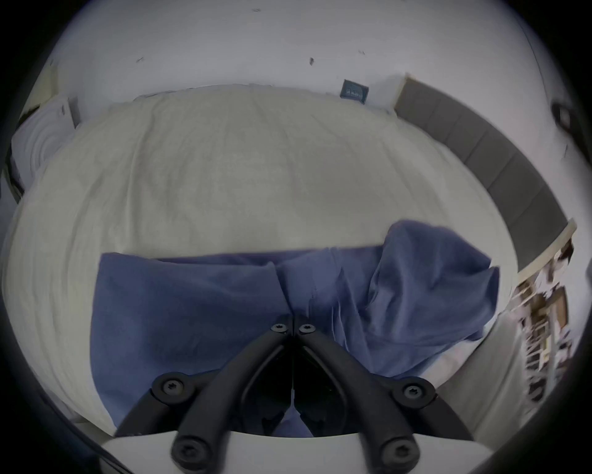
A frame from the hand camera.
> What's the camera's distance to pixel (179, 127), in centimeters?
24.1 centimeters
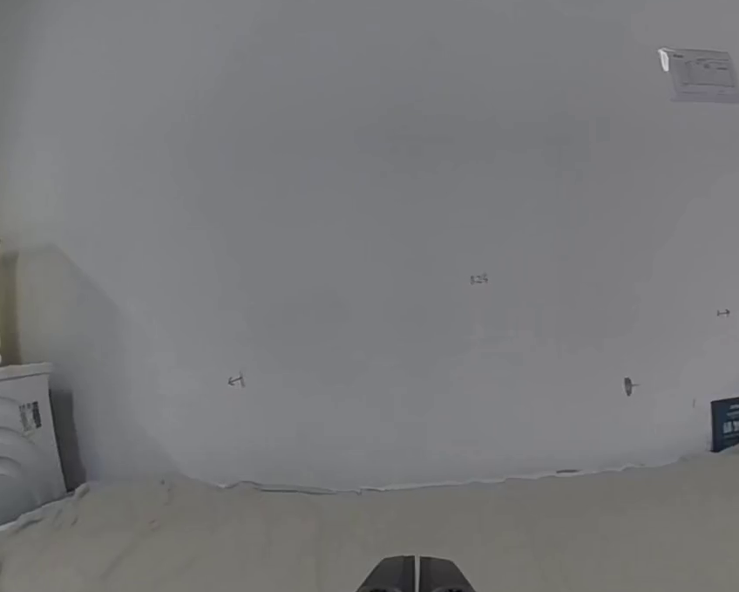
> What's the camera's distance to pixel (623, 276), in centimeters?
106.3 centimeters
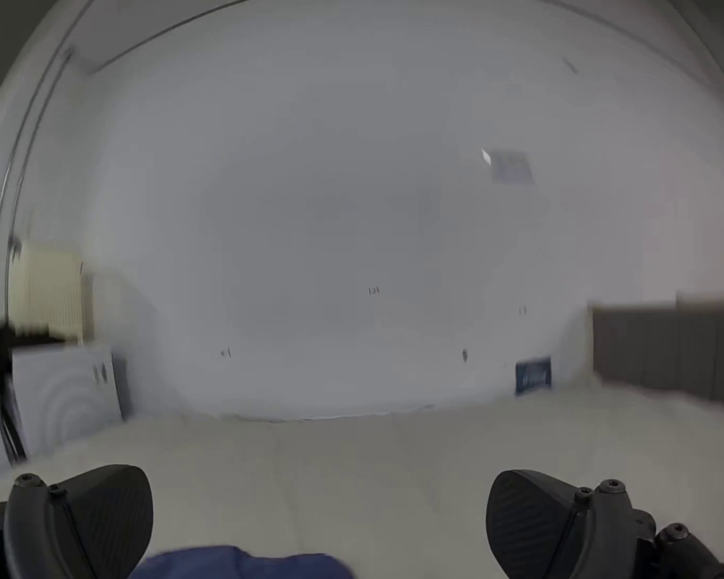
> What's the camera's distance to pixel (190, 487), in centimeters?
48.0 centimeters
